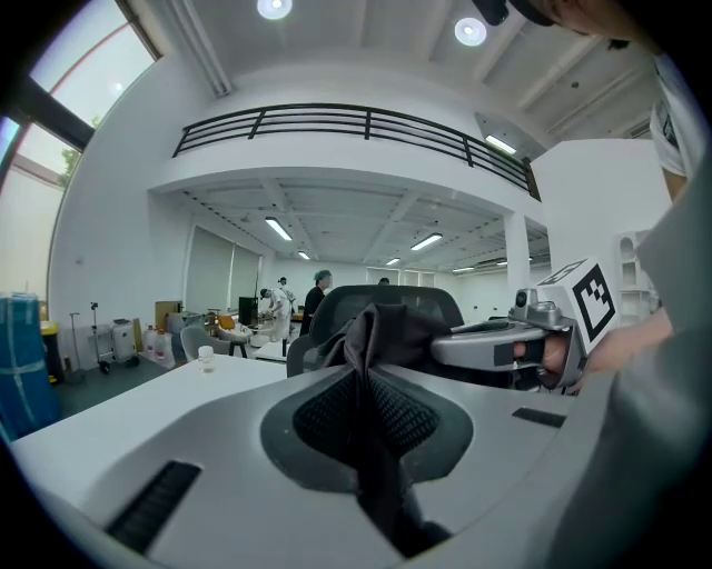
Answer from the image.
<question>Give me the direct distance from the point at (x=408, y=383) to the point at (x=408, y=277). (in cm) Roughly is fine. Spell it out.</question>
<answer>Five hundred twenty-seven centimetres</answer>
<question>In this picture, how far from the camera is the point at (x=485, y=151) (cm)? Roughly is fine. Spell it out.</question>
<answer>One hundred eighty-three centimetres</answer>
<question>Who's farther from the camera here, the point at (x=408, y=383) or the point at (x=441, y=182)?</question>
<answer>The point at (x=441, y=182)</answer>
